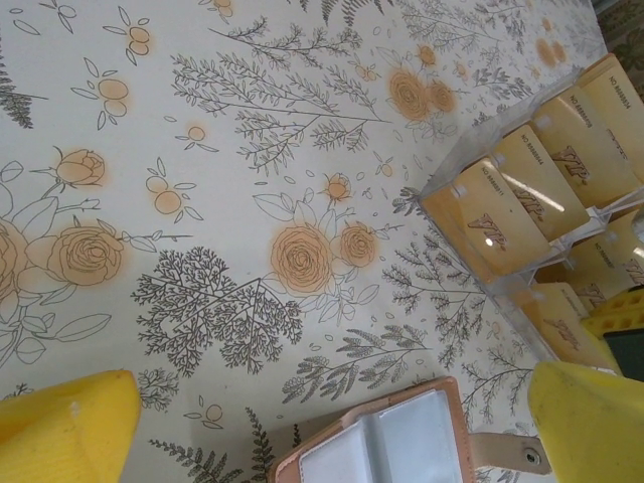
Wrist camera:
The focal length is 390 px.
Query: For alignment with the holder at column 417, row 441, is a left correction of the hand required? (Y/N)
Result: N
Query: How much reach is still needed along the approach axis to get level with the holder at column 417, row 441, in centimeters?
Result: About 8.5 centimeters
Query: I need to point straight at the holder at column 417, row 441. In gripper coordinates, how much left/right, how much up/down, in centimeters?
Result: Right 5.1 centimeters, then down 13.2 centimeters
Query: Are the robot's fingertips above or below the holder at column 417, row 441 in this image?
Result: Above
